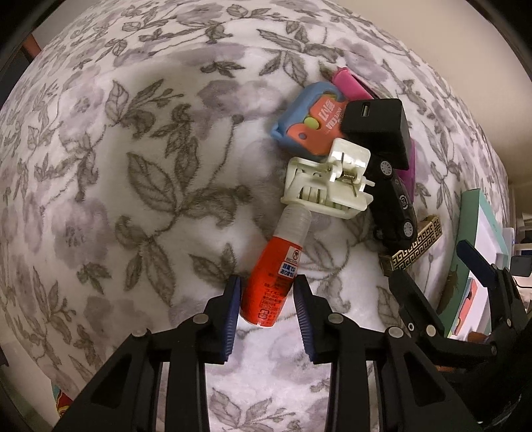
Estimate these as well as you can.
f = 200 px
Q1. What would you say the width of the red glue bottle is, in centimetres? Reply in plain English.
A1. Maybe 2.3 centimeters.

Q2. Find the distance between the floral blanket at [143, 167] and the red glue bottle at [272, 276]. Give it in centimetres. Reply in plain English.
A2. The distance is about 11.2 centimeters.

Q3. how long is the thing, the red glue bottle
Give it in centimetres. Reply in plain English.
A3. It's 7.5 centimeters long.

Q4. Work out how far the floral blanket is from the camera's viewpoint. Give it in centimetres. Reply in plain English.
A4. It's roughly 11.9 centimeters from the lens.

